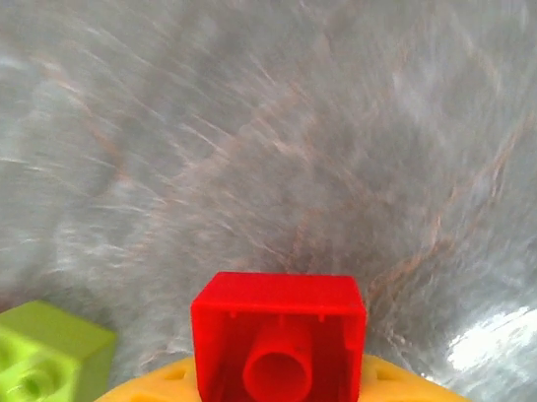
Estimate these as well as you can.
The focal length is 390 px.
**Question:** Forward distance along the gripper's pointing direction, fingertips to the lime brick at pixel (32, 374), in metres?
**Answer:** 0.007 metres.

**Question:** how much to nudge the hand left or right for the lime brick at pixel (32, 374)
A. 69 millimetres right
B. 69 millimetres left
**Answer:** B. 69 millimetres left

